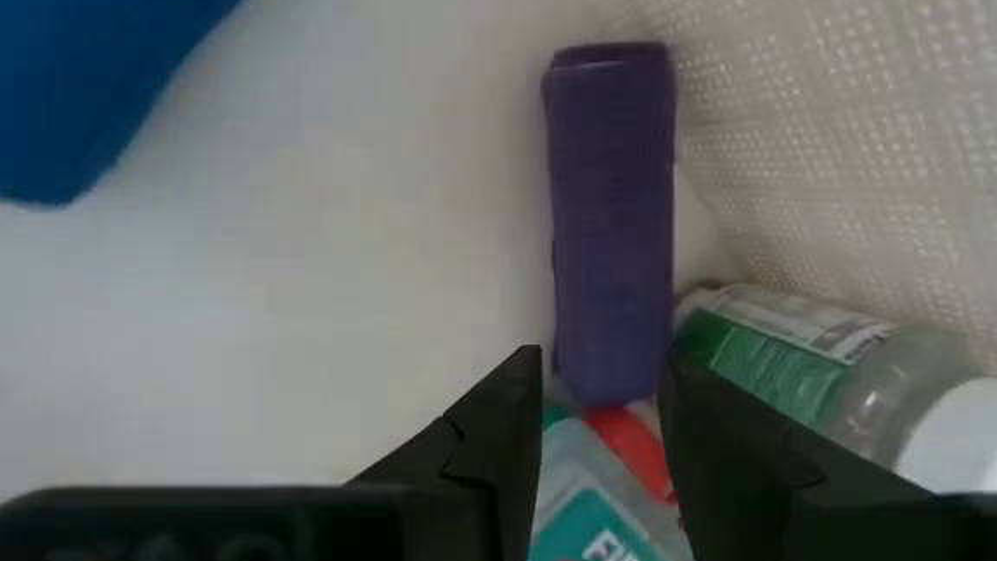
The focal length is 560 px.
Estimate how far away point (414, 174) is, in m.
0.17
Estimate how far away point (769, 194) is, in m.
0.18
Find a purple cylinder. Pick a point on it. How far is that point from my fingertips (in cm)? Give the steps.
Where the fingertips would meet: at (609, 378), depth: about 11.0 cm
Purple cylinder: at (610, 87), depth: about 15.0 cm
Ahead = object depth - fingertip depth = 15.0 - 11.0 = 4.0 cm
Right of the fingertips: about 0.4 cm
Down from the fingertips: about -7.1 cm
Total distance = sqrt(ahead^2 + right^2 + down^2) = sqrt(4.0^2 + 0.4^2 + (-7.1)^2) = 8.2 cm
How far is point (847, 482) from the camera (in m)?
0.06
